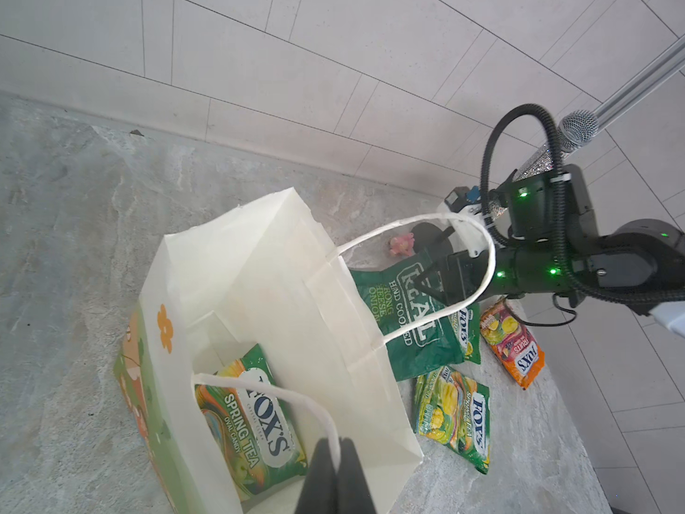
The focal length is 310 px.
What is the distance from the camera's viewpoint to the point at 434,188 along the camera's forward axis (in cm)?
87.5

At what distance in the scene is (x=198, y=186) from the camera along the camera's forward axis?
52.1cm

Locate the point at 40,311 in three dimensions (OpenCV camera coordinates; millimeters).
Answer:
(-344, 58, 340)

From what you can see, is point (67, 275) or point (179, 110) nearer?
point (67, 275)

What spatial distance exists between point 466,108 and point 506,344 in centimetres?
47.0

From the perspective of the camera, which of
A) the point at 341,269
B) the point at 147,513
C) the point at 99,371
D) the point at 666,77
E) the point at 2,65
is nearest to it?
the point at 341,269

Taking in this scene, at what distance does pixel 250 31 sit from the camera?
47.4 cm

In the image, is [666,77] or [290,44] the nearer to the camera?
[290,44]

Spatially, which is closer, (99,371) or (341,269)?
(341,269)

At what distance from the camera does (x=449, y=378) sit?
532 millimetres

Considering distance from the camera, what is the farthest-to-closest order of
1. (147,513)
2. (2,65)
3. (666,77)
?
(666,77)
(2,65)
(147,513)

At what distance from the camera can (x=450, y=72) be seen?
1.979 ft

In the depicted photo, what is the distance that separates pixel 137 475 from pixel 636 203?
3.159ft

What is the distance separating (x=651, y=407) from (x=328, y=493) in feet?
2.828

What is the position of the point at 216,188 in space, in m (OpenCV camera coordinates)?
(-0.218, -0.109, 0.536)

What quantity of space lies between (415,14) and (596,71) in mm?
443

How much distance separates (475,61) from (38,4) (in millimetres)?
656

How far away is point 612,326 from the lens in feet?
2.260

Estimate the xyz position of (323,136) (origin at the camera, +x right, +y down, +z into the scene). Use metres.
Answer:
(-0.041, -0.229, 0.654)

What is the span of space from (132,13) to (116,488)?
1.769 feet

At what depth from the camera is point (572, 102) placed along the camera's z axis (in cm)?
73.7

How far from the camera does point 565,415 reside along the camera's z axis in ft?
2.215

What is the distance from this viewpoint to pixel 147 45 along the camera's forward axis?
45.5 centimetres
